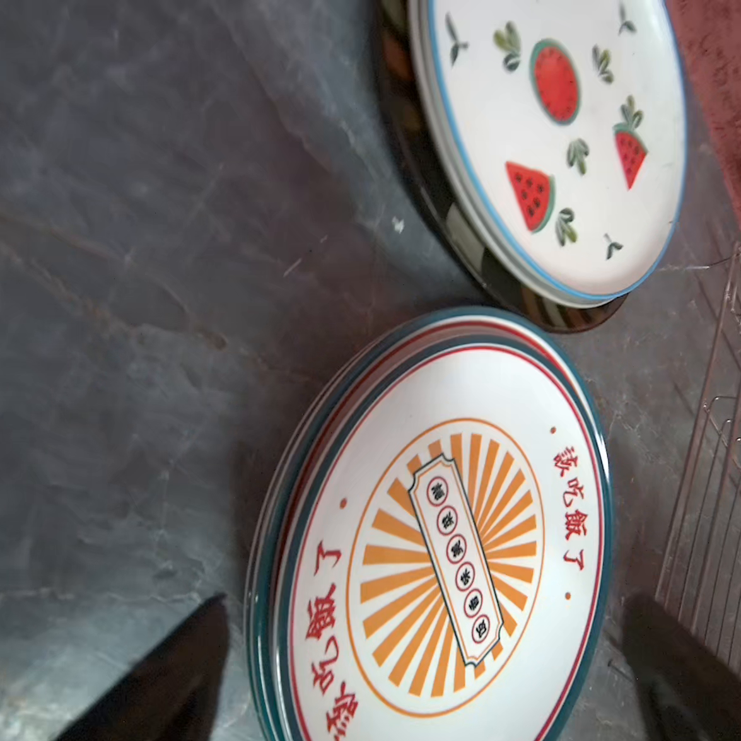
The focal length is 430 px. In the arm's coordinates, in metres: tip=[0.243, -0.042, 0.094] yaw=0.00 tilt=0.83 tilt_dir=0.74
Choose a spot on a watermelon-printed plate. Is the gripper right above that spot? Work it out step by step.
Watermelon-printed plate: pixel (550, 82)
Where the gripper would land: (321, 552)
Offset right in the image ≈ 0.124 m
Offset up in the image ≈ 0.200 m
Image right, in the arm's axes = (cos(yaw), sin(yaw)) = (cos(0.00), sin(0.00)) = (1.000, 0.000)
Image up, in the arm's axes = (-sin(yaw), cos(yaw)) = (0.000, 1.000)
Move = offset right × image right + offset up × image up = 0.124 × (1.000, 0.000) + 0.200 × (0.000, 1.000) = (0.124, 0.200) m
Target = tip + move = (0.243, -0.042) + (0.124, 0.200) = (0.367, 0.158) m
Distance to move = √(0.124² + 0.200²) = 0.235 m
Lined up (within 0.02 m)? 0.235 ≥ 0.02, so no
